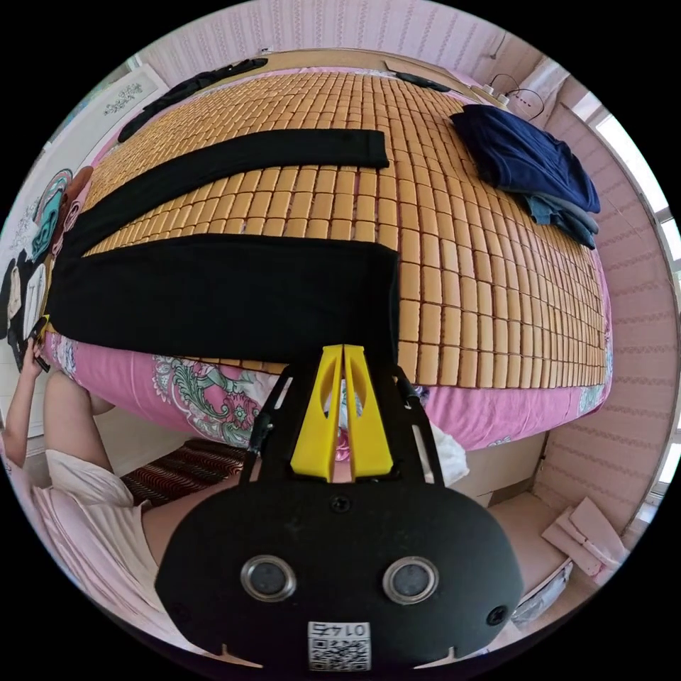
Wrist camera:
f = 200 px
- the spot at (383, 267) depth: 18.0 cm.
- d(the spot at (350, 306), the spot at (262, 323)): 8.4 cm.
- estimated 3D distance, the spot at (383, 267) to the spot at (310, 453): 17.0 cm.
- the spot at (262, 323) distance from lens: 17.6 cm.
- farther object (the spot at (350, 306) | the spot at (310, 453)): The spot at (350, 306).
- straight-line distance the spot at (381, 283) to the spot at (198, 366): 20.6 cm.
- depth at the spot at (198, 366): 17.9 cm.
